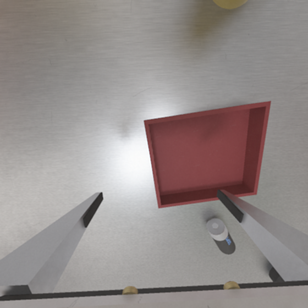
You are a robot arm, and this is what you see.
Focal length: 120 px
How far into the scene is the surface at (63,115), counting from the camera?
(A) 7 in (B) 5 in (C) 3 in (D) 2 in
(A)

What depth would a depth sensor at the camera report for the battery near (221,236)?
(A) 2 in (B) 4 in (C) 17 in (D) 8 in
(D)

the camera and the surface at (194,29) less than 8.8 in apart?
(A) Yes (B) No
(A)

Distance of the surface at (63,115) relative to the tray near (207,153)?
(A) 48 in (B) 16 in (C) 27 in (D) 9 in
(D)

